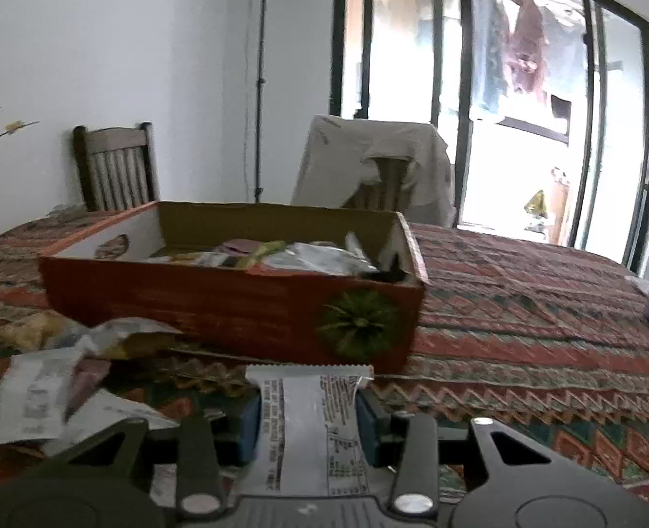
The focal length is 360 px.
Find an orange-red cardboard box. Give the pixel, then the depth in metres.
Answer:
(230, 311), 0.241 metres

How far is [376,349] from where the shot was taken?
24.0cm

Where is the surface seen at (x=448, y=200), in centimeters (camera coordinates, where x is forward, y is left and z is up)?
(113.8, -40.6, 21.7)

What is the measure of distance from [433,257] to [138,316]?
0.39 m

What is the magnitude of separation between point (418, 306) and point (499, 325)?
0.501 ft

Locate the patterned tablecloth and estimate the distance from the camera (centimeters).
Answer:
(527,331), 31.8 centimeters

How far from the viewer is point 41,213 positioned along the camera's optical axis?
0.71 meters

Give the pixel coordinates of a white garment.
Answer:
(371, 165)

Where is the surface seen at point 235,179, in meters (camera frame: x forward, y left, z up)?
(1.944, 0.488, 0.479)

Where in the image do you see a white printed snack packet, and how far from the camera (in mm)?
[303, 399], 116 mm

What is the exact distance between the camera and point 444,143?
1109mm

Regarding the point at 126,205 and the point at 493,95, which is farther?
the point at 493,95

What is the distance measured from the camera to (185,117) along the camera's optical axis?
57.30 inches

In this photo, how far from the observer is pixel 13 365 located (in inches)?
6.32

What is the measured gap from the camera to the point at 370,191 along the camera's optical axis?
3.995 ft

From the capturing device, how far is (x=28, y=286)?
350 millimetres

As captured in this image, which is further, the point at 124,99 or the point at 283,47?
the point at 283,47

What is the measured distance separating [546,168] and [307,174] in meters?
3.27

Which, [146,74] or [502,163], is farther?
[502,163]

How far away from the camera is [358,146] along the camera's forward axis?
3.868 feet

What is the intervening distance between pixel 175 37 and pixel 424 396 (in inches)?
63.40
